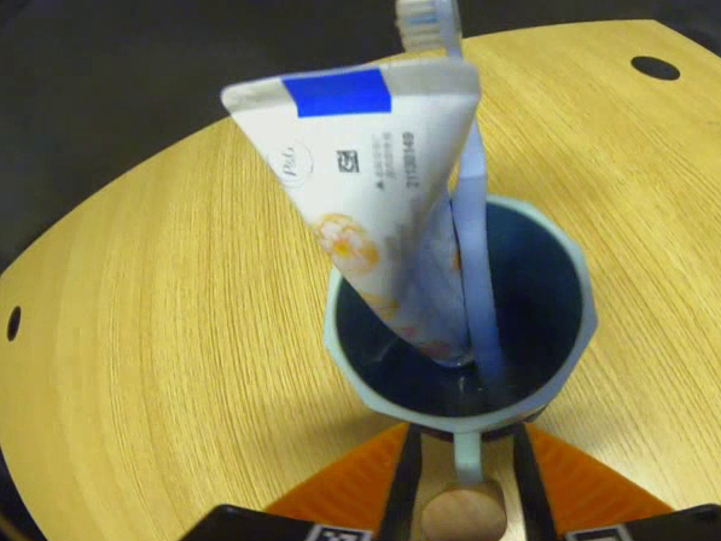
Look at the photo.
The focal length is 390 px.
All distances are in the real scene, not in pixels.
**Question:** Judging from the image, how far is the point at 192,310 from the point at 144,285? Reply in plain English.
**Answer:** I'd say 9.4 centimeters.

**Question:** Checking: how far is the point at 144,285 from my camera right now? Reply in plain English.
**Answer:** It's 38.6 centimeters away.

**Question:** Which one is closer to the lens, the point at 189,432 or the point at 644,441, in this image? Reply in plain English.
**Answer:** Going with the point at 644,441.

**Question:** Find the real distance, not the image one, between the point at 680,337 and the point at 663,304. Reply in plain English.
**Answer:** Approximately 3.2 centimeters.

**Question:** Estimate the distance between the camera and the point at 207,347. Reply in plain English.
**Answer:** The depth is 32.5 centimeters.

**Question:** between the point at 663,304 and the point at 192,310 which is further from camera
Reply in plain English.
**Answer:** That's the point at 192,310.

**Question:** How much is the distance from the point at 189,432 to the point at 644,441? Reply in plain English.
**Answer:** Estimated: 35.8 centimeters.

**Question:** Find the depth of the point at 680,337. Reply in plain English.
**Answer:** Looks like 20.0 centimeters.

